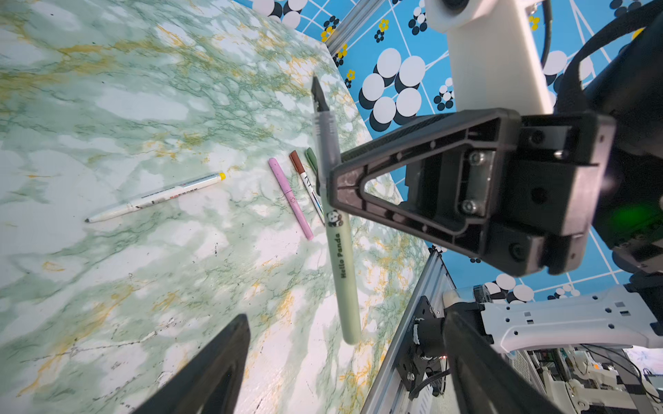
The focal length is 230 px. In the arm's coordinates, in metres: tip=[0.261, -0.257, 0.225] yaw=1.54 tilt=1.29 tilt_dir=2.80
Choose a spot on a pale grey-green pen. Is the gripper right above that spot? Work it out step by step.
Pale grey-green pen: pixel (341, 250)
Going straight down, the gripper lands at: (173, 364)
Error right in the picture ≈ -0.009 m (measured parallel to the ground, though from here the point appears right of the landing spot)
Error up in the picture ≈ 0.025 m
Picture right, in the arm's axes = (cos(yaw), sin(yaw)) = (cos(1.54), sin(1.54)) = (0.031, 1.000)
Picture up, in the arm's axes = (-sin(yaw), cos(yaw)) = (-1.000, 0.031)
Move = error right × picture right + error up × picture up = -0.009 × (0.031, 1.000) + 0.025 × (-1.000, 0.031) = (-0.025, -0.008) m
Target = tip + move = (0.261, -0.257) + (-0.025, -0.008) = (0.236, -0.265) m
Length of the move = √((-0.025)² + (-0.008)²) = 0.026 m
Lined up (within 0.02 m)? 0.026 ≥ 0.02, so no
